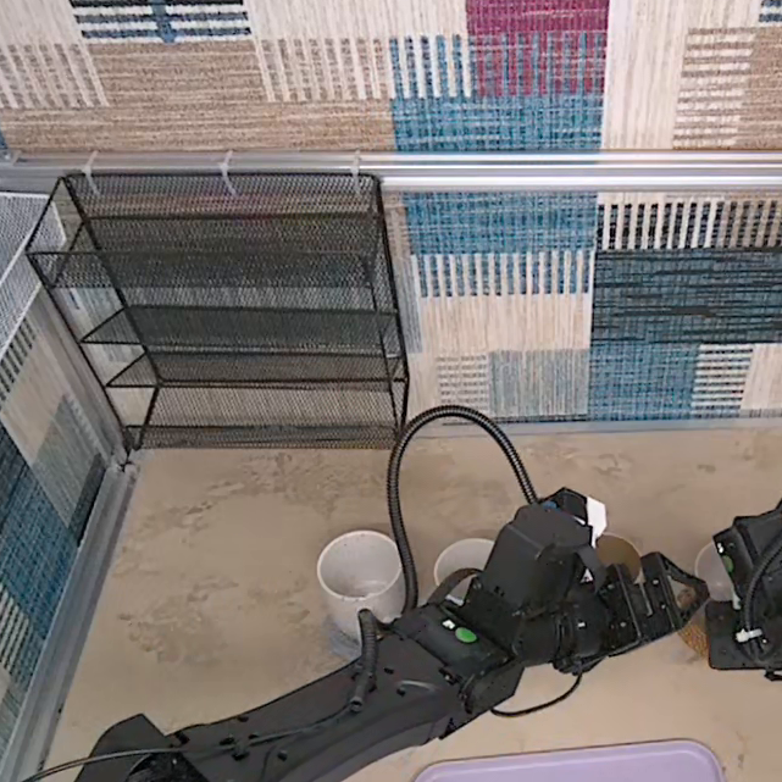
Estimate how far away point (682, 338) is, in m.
1.169
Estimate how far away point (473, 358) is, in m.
1.186
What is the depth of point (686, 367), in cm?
120.2
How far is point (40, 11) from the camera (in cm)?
84.0
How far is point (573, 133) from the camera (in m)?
0.952
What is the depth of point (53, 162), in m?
0.941
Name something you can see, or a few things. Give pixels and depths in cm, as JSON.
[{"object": "black wire shelf rack", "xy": [209, 310], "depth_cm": 111.5}]
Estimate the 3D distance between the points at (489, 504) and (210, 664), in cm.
37.3
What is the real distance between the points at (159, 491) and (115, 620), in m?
0.198
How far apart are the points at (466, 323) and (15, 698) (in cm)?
67.0
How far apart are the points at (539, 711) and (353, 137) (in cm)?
61.3
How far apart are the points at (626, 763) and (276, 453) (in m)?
0.607
